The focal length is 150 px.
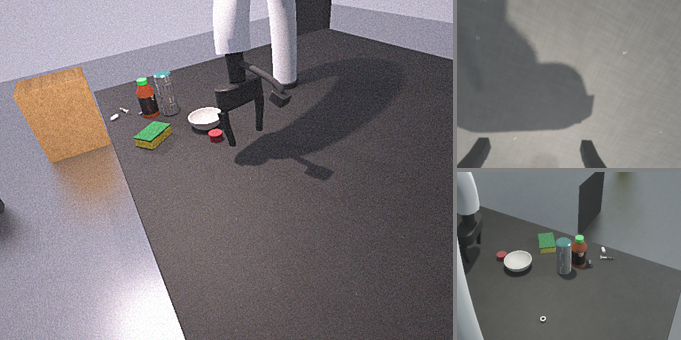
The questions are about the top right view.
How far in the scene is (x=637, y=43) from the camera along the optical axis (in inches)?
6.60

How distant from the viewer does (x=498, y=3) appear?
0.421 ft

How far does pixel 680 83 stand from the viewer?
0.636 feet

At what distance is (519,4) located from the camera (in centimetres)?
13.2

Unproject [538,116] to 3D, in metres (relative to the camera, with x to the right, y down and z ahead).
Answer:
(-0.037, 0.038, 0.167)

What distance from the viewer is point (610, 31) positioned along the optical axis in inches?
6.21

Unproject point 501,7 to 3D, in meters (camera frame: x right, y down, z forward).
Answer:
(-0.060, -0.067, 0.130)

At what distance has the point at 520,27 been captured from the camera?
5.42 inches

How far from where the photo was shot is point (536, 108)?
0.164 metres

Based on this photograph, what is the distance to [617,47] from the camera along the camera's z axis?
0.164 m

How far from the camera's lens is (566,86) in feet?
0.539

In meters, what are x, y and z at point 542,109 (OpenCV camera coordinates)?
(-0.032, 0.029, 0.166)
